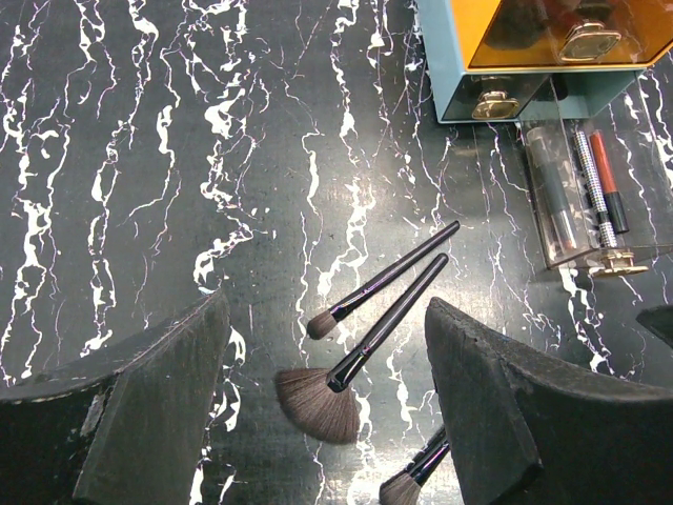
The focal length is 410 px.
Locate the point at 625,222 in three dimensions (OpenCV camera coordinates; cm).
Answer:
(27.1, -3.0, 37.2)

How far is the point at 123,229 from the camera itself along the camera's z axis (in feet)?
1.192

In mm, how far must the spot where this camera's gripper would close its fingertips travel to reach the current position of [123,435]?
83

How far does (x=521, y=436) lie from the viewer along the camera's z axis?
0.073 meters

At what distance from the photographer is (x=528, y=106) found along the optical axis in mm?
388

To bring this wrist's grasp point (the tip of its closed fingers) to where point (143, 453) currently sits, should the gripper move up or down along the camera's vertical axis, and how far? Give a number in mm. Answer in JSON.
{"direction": "down", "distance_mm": 22}

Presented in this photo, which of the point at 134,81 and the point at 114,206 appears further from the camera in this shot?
the point at 134,81

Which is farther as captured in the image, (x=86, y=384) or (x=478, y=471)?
(x=478, y=471)

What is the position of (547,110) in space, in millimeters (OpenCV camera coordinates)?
(201, -133, 376)

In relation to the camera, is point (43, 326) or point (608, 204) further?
point (608, 204)

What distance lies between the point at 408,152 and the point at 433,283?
0.428 feet

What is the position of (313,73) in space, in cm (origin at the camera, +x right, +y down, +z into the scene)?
(-1.5, -18.6, 42.0)

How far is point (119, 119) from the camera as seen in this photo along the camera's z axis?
0.395 metres

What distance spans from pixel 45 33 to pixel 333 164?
0.331 metres

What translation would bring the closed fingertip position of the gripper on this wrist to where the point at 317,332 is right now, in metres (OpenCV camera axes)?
(-0.008, 0.045, 0.192)

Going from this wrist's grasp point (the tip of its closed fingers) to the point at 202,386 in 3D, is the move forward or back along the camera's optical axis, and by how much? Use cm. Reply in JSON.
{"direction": "back", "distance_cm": 2.7}

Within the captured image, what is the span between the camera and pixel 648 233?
1.266ft

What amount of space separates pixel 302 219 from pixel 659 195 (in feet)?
1.141

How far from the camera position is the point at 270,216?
0.373 metres

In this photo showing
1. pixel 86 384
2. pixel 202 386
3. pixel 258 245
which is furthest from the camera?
pixel 258 245

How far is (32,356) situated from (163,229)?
5.69 inches

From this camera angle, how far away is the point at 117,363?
85 mm

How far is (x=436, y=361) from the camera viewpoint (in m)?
0.131

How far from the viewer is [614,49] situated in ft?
1.063

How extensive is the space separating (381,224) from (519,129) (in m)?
0.178

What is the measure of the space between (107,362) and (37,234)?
13.66 inches

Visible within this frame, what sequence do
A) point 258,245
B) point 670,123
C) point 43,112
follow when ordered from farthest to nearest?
1. point 670,123
2. point 43,112
3. point 258,245
